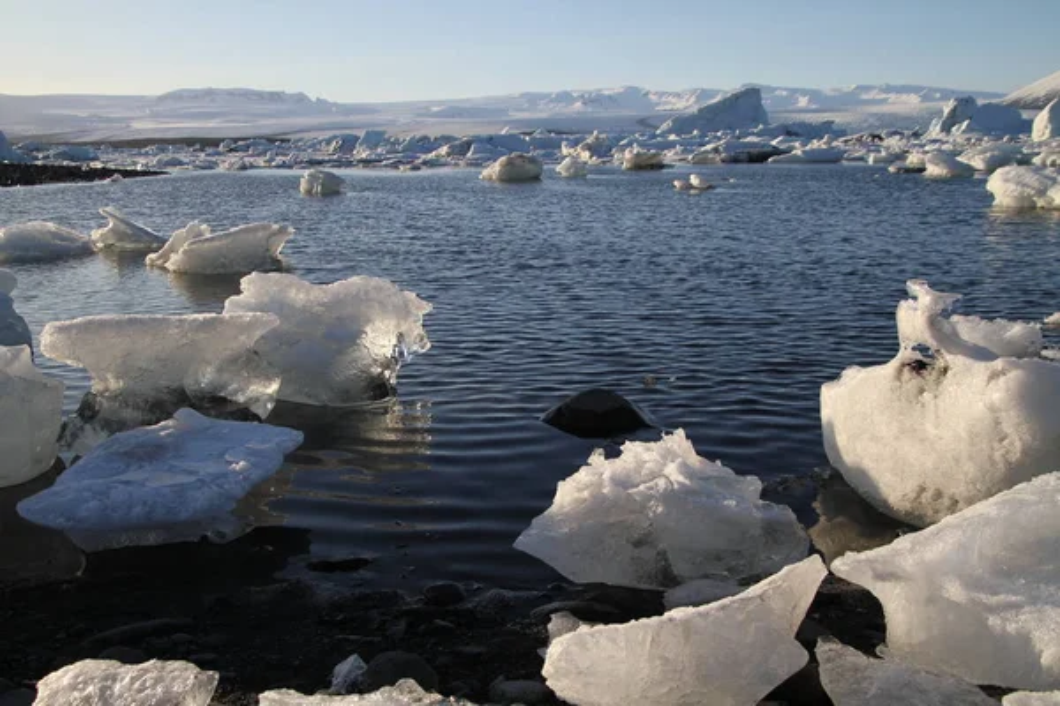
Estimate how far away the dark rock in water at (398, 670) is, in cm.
372.9
